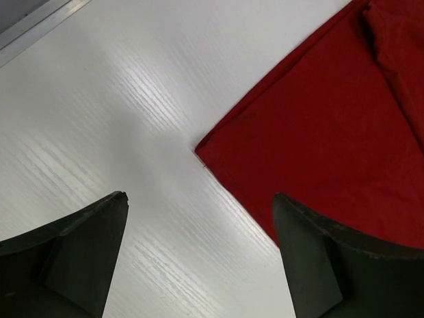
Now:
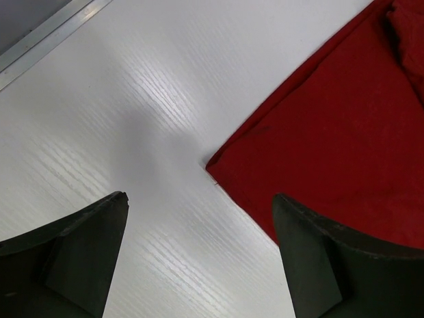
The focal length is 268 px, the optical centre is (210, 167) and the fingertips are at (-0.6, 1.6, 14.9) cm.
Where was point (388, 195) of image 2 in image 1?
[365, 183]
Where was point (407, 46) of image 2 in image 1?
[381, 43]
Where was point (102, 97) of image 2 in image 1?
[91, 91]
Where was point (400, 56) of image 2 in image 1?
[375, 52]
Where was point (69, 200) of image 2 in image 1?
[62, 199]
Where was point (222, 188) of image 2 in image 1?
[210, 170]
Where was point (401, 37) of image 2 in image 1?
[376, 35]
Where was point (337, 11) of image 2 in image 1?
[319, 8]
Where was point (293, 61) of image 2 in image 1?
[278, 53]
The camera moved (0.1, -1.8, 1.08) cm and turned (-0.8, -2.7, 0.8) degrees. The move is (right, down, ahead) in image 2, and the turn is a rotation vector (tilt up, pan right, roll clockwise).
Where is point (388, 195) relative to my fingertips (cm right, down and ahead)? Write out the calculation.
Match in image 1: (365, 183)
Lens distortion: small
With the camera's turn undone = (365, 183) rotated by (0.8, 2.7, -0.8) degrees = (382, 177)
Parallax in y = 177 - 195 = -18 px
Pixels from centre = 177 - 167 = 10 px
Depth = (focal length × move down - pixels from centre × move ahead) / parallax = (268 × (-1.8) - 10 × 1.08) / (-18) = (-482.4 - 10.8) / (-18) = -493.2 / (-18) = 27.4 cm
Right of the camera ≈ 18.4 cm
Down from the camera ≈ 2.9 cm
Offset = (right, down, depth) - fingertips = (18.4, 2.9, 27.4) - (-0.6, 1.6, 14.9) = (19.0, 1.3, 12.5) cm
Would the fingertips close on that exact spot? no
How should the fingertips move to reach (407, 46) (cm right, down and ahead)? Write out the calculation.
Match in image 1: (381, 43)
Lens distortion: small
With the camera's turn undone = (381, 43) rotated by (0.8, 2.7, -0.8) degrees = (399, 32)
Parallax in y = 32 - 46 = -14 px
Pixels from centre = 32 - 167 = -135 px
Depth = (focal length × move down - pixels from centre × move ahead) / parallax = (268 × (-1.8) - (-135) × 1.08) / (-14) = (-482.4 - (-145.8)) / (-14) = -336.6 / (-14) = 24.0 cm
Right of the camera ≈ 17.8 cm
Down from the camera ≈ -11.0 cm
Offset = (right, down, depth) - fingertips = (17.8, -11.0, 24.0) - (-0.6, 1.6, 14.9) = (18.4, -12.6, 9.1) cm
Would the fingertips close on that exact spot? no
